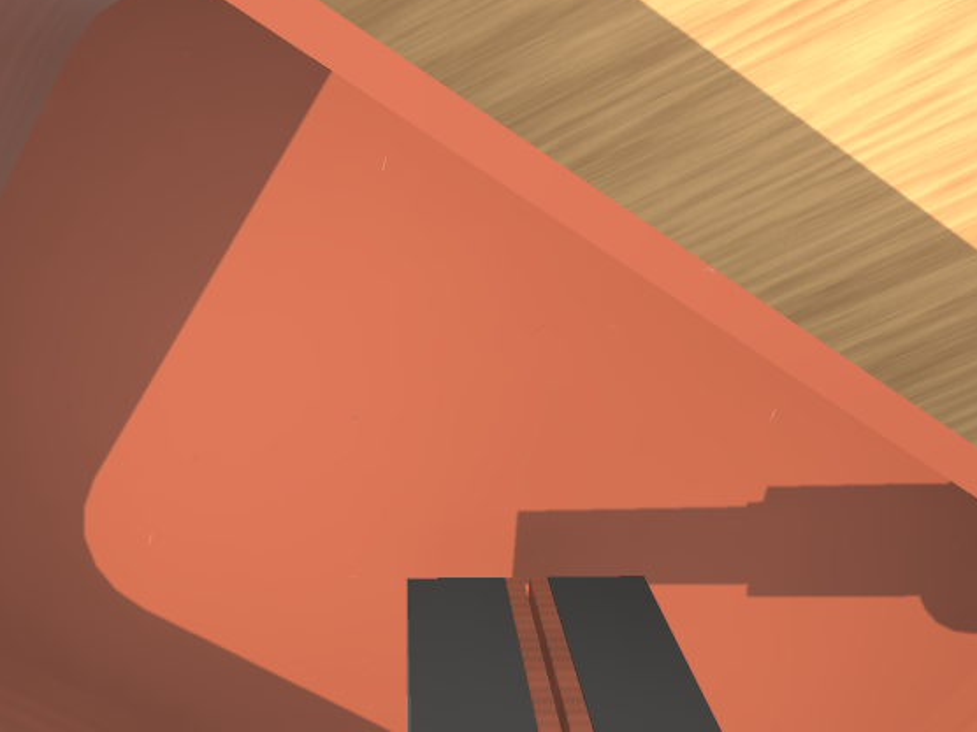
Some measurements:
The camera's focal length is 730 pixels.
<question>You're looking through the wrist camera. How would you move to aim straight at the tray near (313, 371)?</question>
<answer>left: 2.5 cm; up: 2.6 cm</answer>
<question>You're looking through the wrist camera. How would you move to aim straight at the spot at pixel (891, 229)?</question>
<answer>right: 4.7 cm; up: 4.4 cm</answer>
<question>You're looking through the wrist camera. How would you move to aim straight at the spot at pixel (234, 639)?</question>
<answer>left: 3.8 cm; down: 1.4 cm</answer>
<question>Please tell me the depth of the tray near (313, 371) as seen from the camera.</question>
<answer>9.2 cm</answer>
